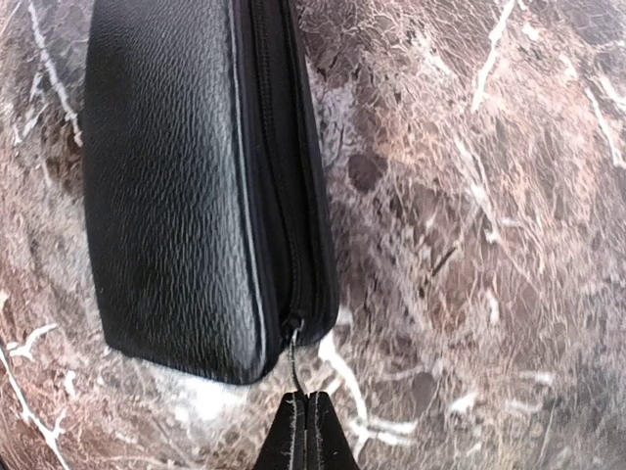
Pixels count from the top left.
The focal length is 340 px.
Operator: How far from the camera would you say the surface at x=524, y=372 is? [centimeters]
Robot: 12.6 centimeters.
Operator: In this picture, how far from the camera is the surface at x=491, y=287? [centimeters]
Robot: 12.8 centimeters.
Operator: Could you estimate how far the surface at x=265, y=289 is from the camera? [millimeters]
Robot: 79 millimeters.
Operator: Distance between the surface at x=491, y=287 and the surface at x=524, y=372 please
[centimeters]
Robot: 4.9 centimeters.
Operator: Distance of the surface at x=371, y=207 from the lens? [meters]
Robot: 0.133 meters.
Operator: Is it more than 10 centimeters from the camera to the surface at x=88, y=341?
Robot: Yes.
